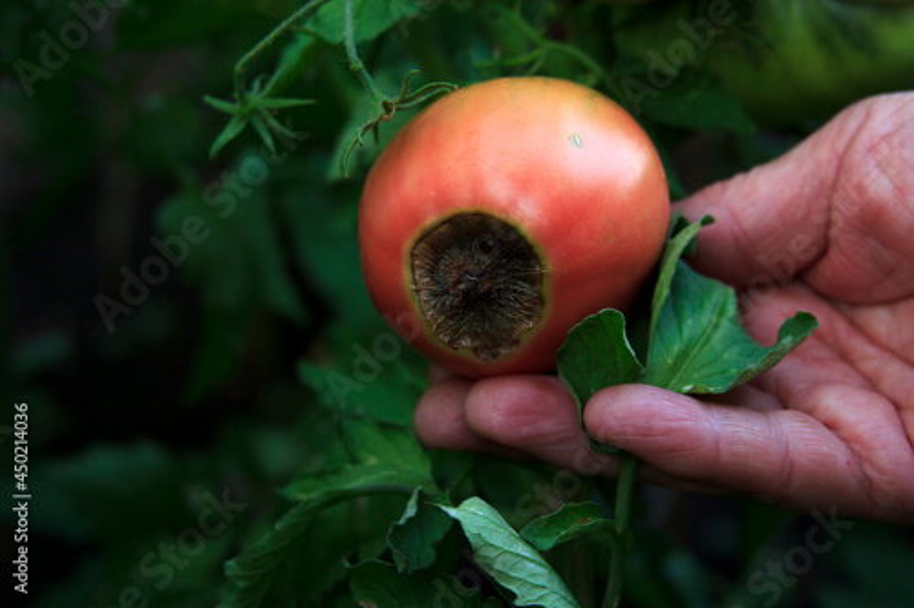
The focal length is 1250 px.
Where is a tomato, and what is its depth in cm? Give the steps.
Location: (509, 221)
Edges: (384, 316), (637, 126)
Span in pixels = √((637 - 384)² + (316 - 126)²) = 316 px
Physical span ≈ 6.9 cm
Distance = focal length × physical span / span in pixels = 1250 × 6.9 / 316 = 27.3 cm
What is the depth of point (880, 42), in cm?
33.1
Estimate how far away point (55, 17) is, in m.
0.35
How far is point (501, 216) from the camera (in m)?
0.26
